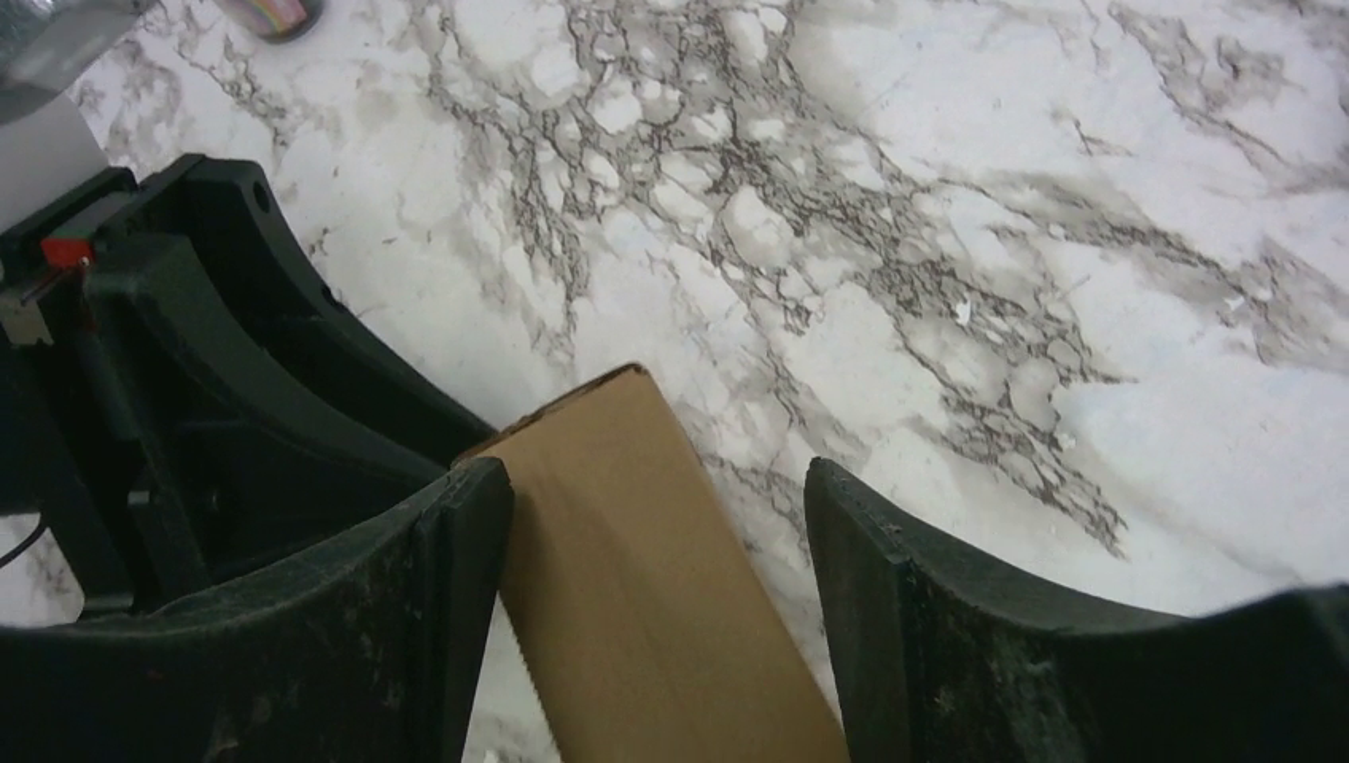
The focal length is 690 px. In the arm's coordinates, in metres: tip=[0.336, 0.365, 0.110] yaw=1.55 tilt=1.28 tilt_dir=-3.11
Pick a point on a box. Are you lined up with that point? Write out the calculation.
Box: pixel (637, 571)
Spot straight below the gripper: (654, 473)
Offset right in the picture ~ -0.004 m
Offset up in the picture ~ -0.020 m
Picture right, in the arm's axes = (cos(yaw), sin(yaw)) = (cos(1.55), sin(1.55)) = (0.021, 1.000)
Picture up, in the arm's axes = (-sin(yaw), cos(yaw)) = (-1.000, 0.021)
Move = offset right * picture right + offset up * picture up = -0.004 * (0.021, 1.000) + (-0.020) * (-1.000, 0.021) = (0.020, -0.004) m
New position = tip + move = (0.336, 0.365) + (0.020, -0.004) = (0.356, 0.361) m
Distance to move = sqrt(0.020**2 + (-0.004)**2) = 0.02040 m
Lined up (within 0.02 m)? 0.02040 >= 0.02, so no
